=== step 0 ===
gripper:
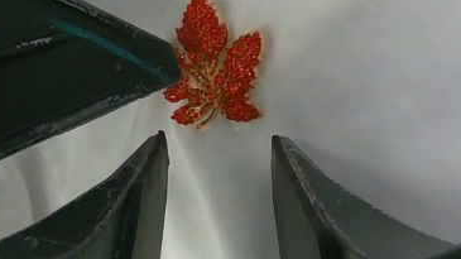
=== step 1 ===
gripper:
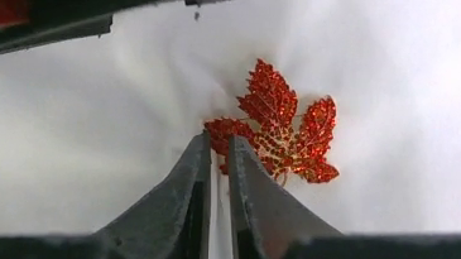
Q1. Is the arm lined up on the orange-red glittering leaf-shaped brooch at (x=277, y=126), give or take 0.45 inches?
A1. no

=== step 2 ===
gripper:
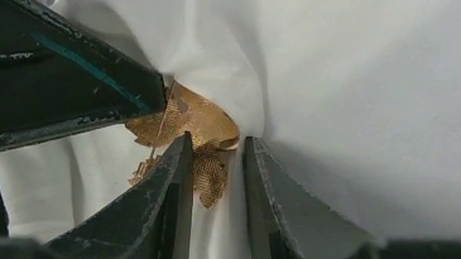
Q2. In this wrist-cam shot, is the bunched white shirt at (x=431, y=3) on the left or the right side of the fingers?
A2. right

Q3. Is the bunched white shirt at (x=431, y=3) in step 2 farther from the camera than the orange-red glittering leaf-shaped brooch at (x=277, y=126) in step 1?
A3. no

